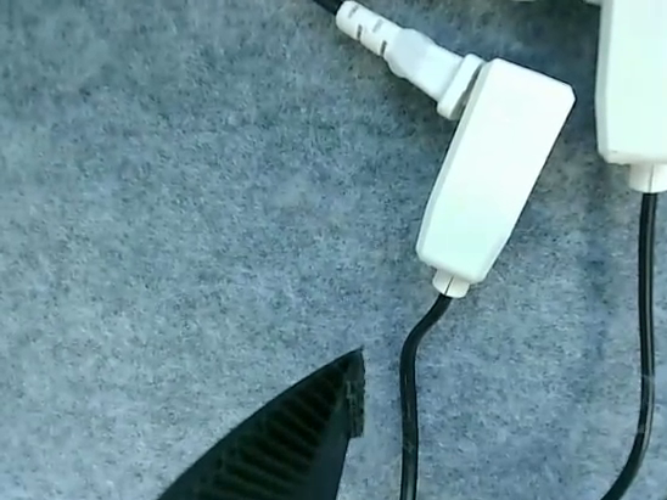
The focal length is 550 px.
The true width of the white plug near (517,108) is 2.2 cm.
Tip to tip, the white plug near (517,108) measures about 6.0 cm.
